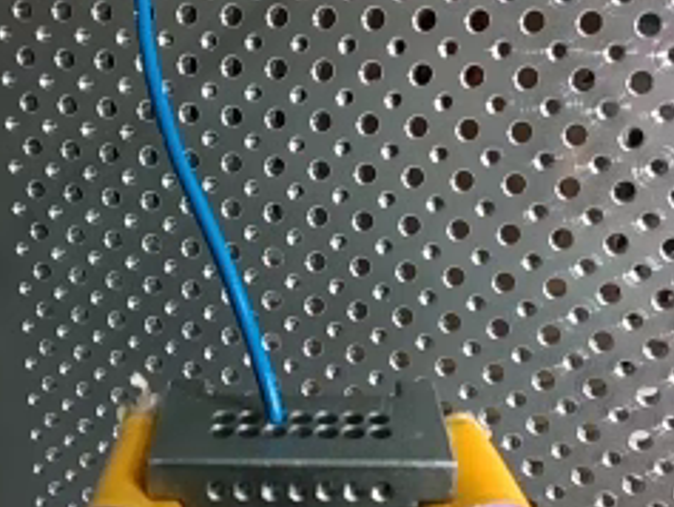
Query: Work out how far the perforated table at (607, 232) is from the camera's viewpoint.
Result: 13.0 in or so.
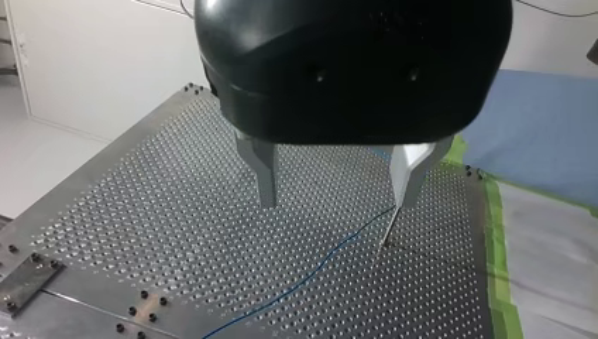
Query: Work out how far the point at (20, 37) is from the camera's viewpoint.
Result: 71.6 in or so.
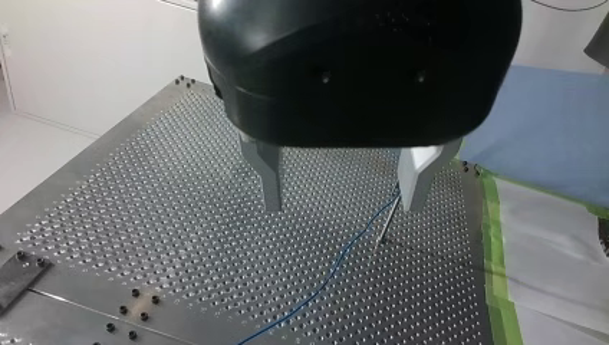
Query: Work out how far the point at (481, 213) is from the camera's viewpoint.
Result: 38.2 in or so.
